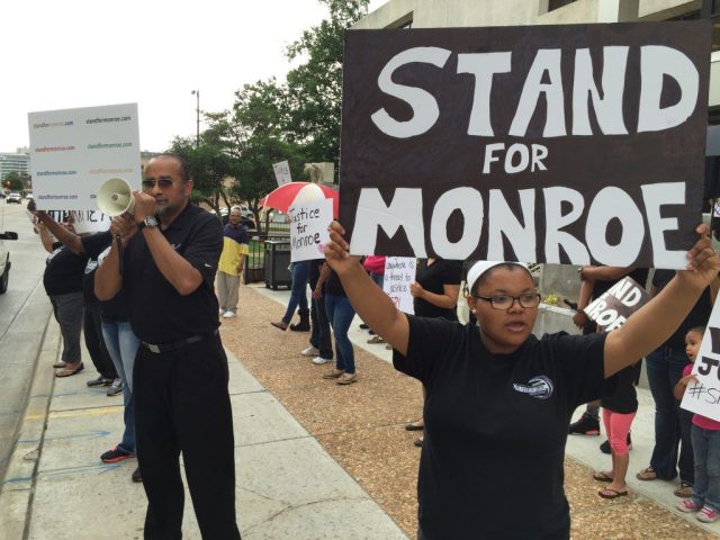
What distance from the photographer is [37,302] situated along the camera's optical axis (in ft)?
37.3

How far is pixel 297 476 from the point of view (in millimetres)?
4008

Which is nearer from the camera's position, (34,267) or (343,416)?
(343,416)

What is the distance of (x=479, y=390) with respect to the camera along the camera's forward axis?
71.7 inches

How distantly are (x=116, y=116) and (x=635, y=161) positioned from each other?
3.16m

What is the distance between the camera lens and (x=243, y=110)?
24.9 meters

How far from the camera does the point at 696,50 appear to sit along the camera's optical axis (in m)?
1.86

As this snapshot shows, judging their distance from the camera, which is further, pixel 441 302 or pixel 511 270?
pixel 441 302

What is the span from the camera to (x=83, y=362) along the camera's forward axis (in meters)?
6.88

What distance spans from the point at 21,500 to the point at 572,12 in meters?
12.8

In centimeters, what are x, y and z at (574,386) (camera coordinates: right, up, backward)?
(68, -37, -187)

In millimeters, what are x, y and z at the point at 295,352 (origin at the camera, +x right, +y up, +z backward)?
(-823, -1052, -7531)

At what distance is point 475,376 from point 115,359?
323cm

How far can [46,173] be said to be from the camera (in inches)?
163

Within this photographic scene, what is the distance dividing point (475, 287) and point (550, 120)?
612 millimetres

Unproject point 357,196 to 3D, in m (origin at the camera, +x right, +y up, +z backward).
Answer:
(-0.01, 0.25, -2.04)

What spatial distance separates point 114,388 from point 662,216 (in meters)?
5.27

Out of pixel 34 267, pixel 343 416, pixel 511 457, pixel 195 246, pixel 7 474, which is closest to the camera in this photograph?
pixel 511 457

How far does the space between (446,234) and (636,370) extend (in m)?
2.56

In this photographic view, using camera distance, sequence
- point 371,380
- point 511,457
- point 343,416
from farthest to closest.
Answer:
point 371,380, point 343,416, point 511,457

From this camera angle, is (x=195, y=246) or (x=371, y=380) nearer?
(x=195, y=246)

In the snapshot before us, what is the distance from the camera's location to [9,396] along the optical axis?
236 inches

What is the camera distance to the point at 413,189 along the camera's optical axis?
203 cm
